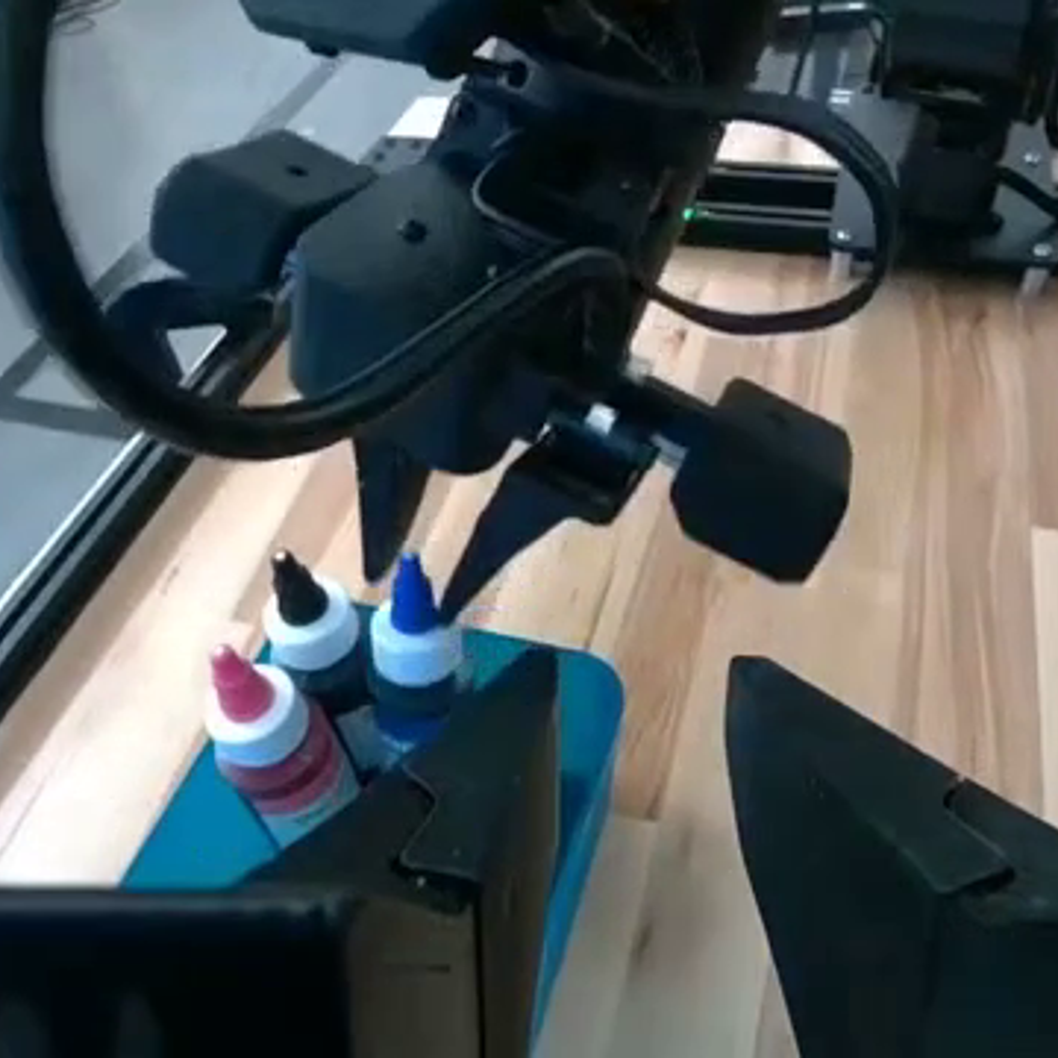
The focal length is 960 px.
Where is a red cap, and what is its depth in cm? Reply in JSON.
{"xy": [245, 692], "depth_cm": 26.4}
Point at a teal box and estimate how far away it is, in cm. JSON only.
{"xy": [210, 841], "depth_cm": 34.0}
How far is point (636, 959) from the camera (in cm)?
31.1
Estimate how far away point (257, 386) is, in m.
0.527
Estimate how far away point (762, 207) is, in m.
0.605
